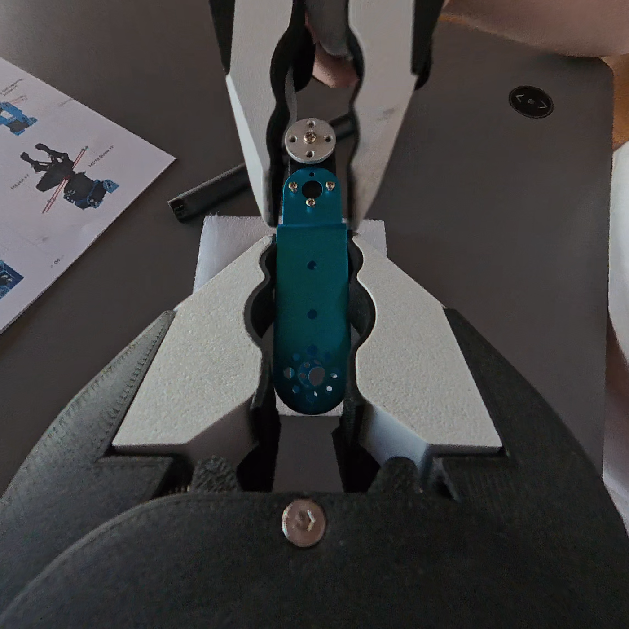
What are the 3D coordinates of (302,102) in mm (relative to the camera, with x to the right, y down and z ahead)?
(-10, -171, 270)

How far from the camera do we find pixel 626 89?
1.653 metres

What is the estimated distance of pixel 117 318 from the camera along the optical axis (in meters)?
0.220

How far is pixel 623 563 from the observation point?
0.054 metres

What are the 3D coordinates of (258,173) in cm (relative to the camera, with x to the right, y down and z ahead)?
(-2.4, -6.1, 14.8)

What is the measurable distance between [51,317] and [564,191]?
35.1 centimetres

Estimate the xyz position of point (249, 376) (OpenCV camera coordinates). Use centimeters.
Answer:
(-1.4, 1.2, 7.9)

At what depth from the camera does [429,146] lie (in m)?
0.260

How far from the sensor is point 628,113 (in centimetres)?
161.0

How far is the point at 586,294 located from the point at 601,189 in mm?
88

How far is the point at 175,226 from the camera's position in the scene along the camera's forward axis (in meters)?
0.238

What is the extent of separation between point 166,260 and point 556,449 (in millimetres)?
223

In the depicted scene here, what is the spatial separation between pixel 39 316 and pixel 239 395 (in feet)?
0.688

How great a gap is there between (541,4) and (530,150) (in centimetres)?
9.3

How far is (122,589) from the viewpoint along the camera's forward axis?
0.160 ft

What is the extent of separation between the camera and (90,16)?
292mm

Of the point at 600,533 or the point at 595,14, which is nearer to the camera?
the point at 600,533

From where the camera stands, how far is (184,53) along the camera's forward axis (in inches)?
11.09

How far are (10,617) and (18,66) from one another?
0.392 meters
